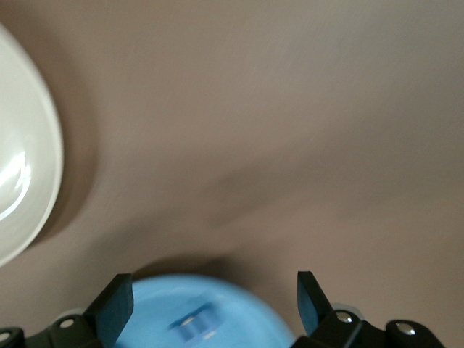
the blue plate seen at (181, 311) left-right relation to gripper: Left.
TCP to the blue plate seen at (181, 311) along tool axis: 63 mm.
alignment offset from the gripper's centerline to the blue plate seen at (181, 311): 32 mm left and 62 mm down.
